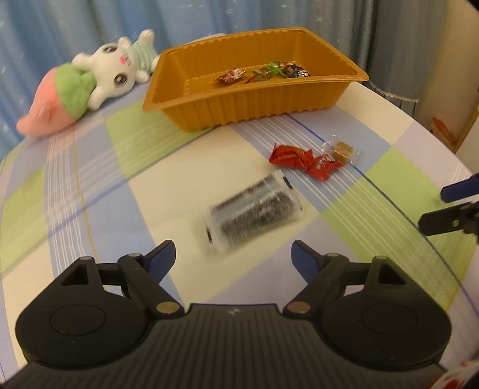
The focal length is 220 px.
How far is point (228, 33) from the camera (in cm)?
68.7
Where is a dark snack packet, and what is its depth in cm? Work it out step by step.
Location: (253, 214)
Opposite edges: (207, 235), (296, 189)
Span in pixels = √((296 − 207)² + (235 − 189)²) = 100 px
True span ≈ 9.0 cm
Distance = focal length × true span ÷ span in pixels = 220 × 9.0 ÷ 100 = 19.8 cm
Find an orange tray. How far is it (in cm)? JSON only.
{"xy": [248, 105], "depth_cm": 25.3}
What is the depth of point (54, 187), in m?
0.273
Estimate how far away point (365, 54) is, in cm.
90.5
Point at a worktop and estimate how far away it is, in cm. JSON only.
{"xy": [364, 230], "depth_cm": 18.2}
